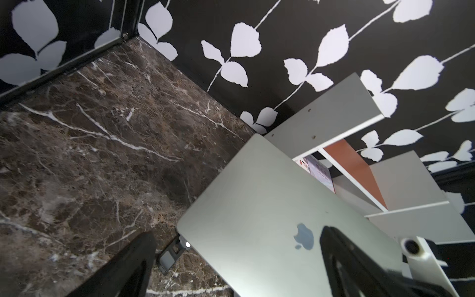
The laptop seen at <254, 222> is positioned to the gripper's right.
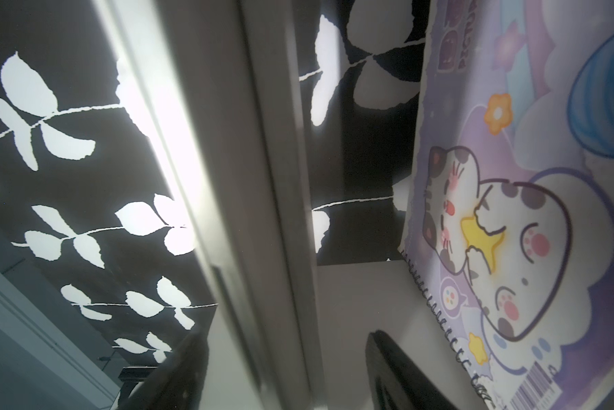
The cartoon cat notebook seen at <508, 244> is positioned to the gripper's right.
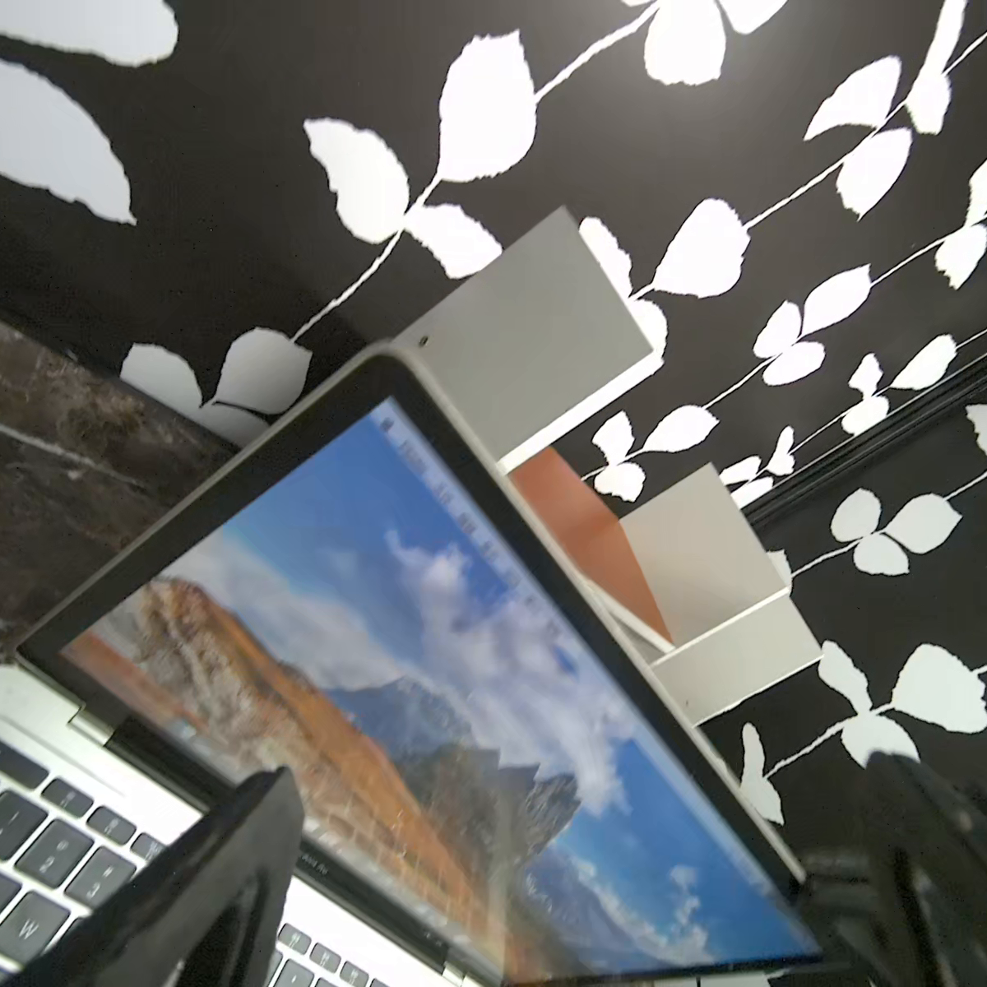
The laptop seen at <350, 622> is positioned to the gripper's left.
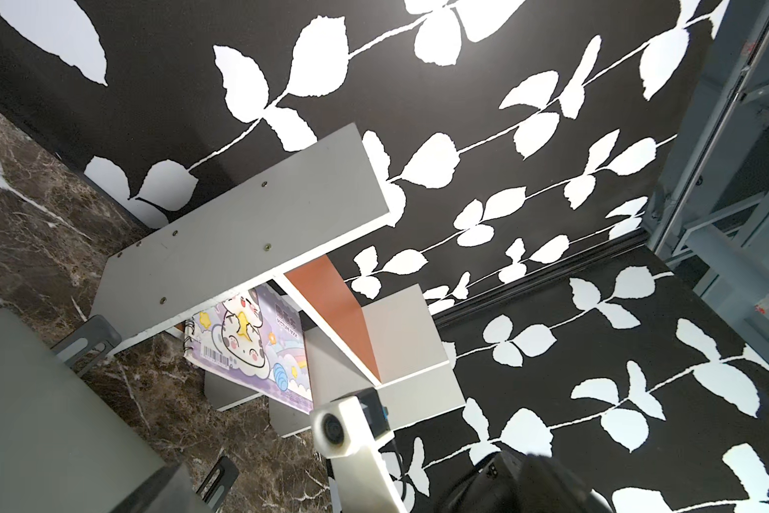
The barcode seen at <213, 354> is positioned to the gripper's left.
